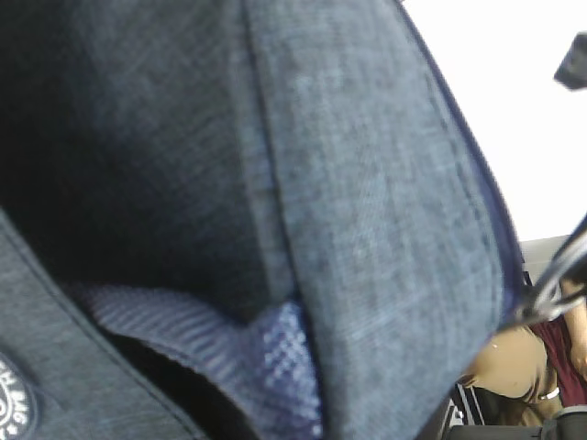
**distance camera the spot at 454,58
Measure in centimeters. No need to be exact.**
approx. 63 centimeters

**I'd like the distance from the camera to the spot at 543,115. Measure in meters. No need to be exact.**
approx. 0.61 meters

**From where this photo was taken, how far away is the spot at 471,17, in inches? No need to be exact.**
approx. 23 inches

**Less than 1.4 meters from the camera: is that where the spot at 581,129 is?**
yep

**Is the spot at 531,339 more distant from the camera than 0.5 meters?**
yep

